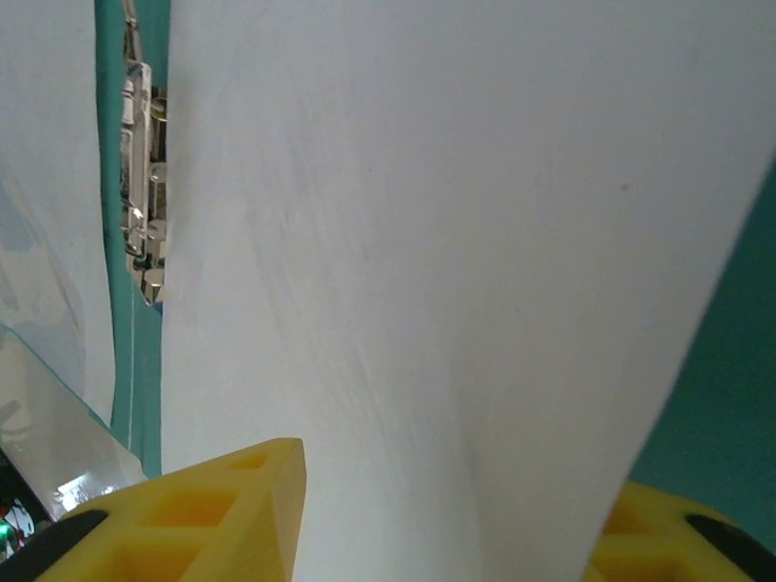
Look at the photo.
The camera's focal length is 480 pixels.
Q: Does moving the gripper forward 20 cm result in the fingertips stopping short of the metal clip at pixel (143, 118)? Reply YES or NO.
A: NO
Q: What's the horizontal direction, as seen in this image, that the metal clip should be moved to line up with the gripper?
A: right
